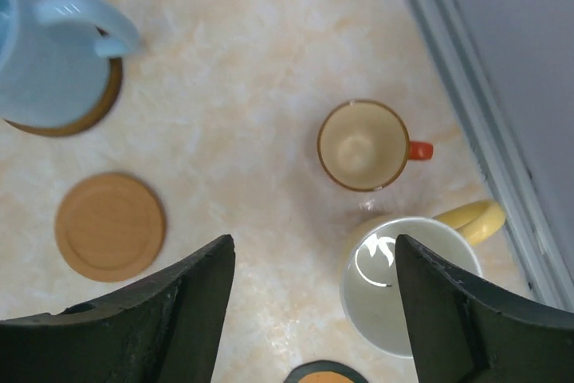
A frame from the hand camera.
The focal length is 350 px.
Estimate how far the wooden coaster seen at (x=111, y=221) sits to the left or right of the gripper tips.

left 17.4 cm

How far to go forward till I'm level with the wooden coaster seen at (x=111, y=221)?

8.8 cm

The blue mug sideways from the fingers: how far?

left 17.5 cm

